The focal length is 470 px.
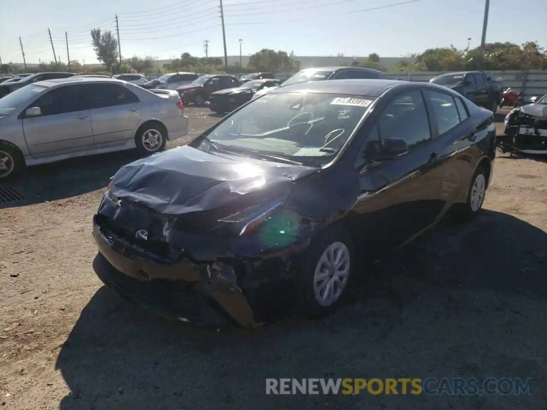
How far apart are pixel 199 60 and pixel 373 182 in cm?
7026

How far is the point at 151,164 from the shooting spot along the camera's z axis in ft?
12.0

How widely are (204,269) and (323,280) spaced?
93 cm

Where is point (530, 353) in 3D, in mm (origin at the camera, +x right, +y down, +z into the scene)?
(1728, 998, 3150)

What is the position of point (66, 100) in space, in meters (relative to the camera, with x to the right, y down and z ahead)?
(-3.62, -1.83, 8.19)

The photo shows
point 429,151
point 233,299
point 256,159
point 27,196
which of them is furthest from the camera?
point 27,196

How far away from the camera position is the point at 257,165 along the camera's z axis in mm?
3574

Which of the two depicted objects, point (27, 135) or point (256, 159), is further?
point (27, 135)

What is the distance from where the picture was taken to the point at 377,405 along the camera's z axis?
268 centimetres

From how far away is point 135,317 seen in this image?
350 centimetres

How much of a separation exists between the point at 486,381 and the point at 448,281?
4.49 feet

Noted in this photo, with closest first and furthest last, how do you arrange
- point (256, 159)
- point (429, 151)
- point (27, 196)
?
1. point (256, 159)
2. point (429, 151)
3. point (27, 196)

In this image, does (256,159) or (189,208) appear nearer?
(189,208)

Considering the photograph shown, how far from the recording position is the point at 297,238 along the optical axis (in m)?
3.06

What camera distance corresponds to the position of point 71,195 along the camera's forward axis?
690cm

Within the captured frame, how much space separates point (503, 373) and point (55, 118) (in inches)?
300

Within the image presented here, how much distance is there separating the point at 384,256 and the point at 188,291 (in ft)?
6.07

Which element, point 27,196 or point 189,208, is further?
point 27,196

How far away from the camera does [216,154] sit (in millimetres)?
3980

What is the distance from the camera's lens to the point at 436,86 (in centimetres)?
504

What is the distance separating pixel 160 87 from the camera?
79.2ft

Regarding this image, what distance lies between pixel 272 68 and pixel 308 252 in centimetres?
5307

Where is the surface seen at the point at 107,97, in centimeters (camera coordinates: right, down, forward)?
(-309, -201, 874)
